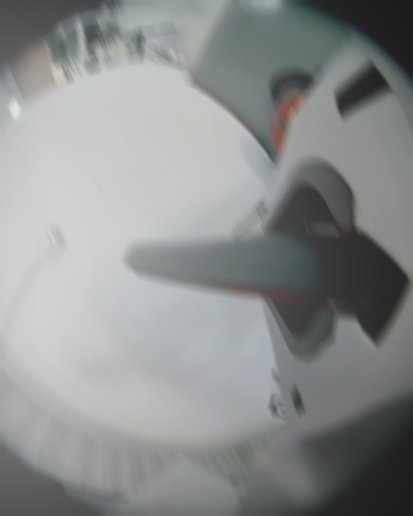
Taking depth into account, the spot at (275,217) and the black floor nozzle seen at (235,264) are five centimetres apart.
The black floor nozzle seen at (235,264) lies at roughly nine centimetres from the camera.
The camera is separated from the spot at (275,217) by eight centimetres.
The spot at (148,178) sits forty centimetres from the camera.
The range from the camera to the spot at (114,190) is thirty-five centimetres.
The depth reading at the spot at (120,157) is thirty-five centimetres.
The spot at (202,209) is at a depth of forty-eight centimetres.
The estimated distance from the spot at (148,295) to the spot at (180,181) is forty-six centimetres.
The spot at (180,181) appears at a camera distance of forty-five centimetres.
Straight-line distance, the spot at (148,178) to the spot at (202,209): twenty-five centimetres.
